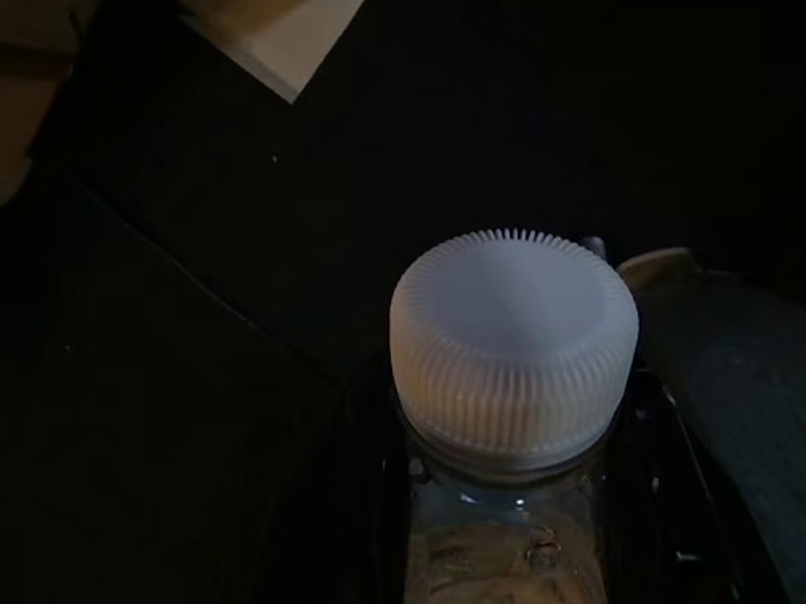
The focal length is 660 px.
Query: With the gripper opened to 2 in, will the white ribbed cap fit between the fingers? Yes or no?
Result: yes
Query: From where this photo was taken, how far away is the white ribbed cap? Answer in inches. Just the number.
Result: 2.8
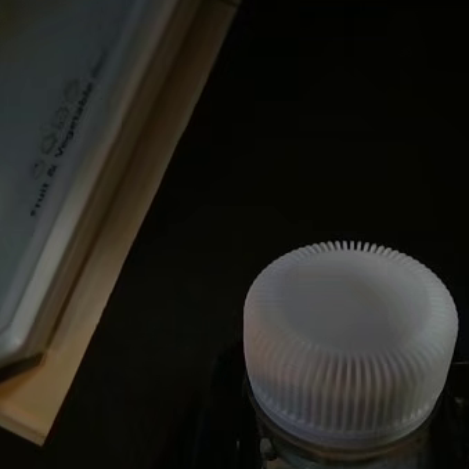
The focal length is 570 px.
Query: From where this photo was taken, how far away is the white ribbed cap? Answer in inches. Just the number.
Result: 2.7
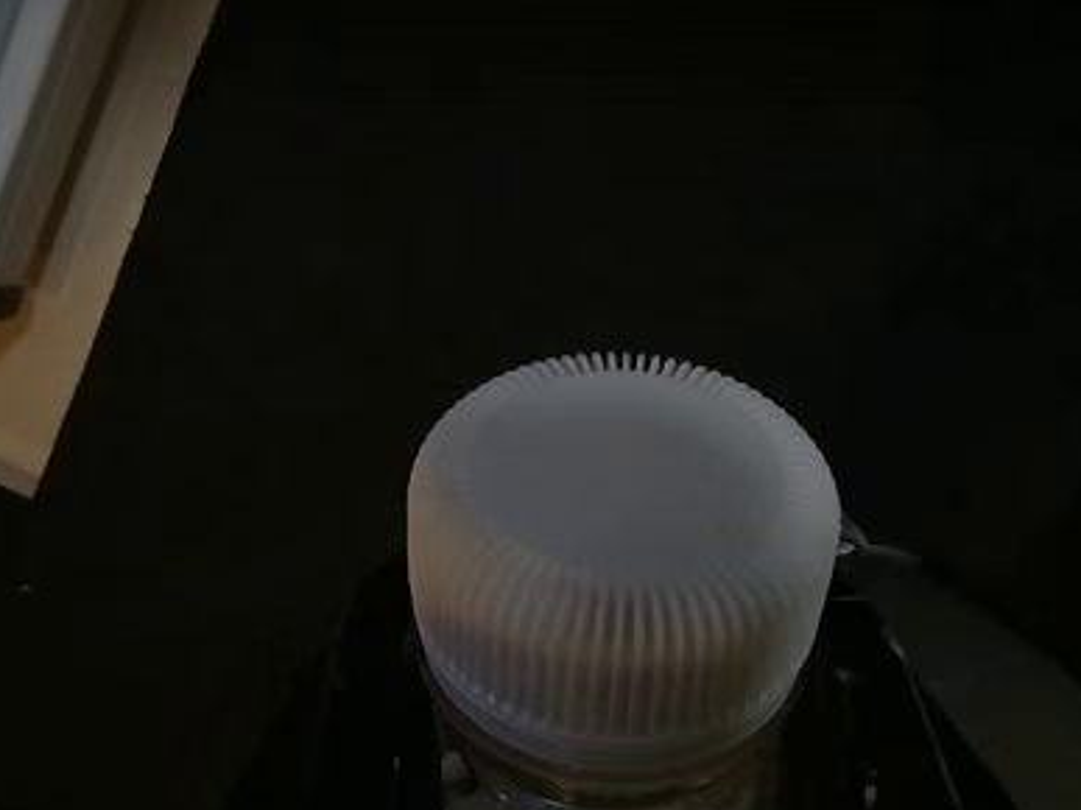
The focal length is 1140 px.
Query: From where this photo was taken, how far away is the white ribbed cap? Answer in inches. Just the number.
Result: 2.8
